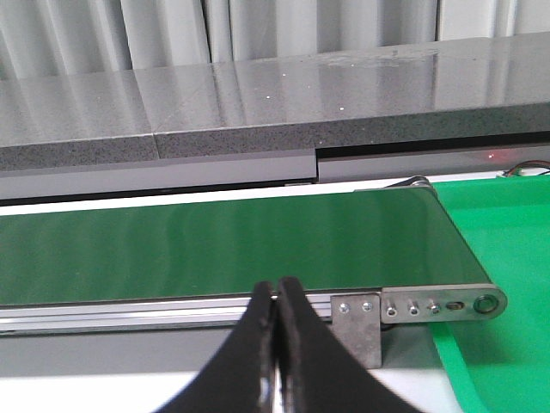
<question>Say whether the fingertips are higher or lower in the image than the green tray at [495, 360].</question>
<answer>higher</answer>
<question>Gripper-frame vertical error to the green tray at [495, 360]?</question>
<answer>down: 15.1 cm</answer>
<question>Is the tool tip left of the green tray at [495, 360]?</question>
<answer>yes</answer>
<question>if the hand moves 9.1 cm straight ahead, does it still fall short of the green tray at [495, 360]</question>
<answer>yes</answer>
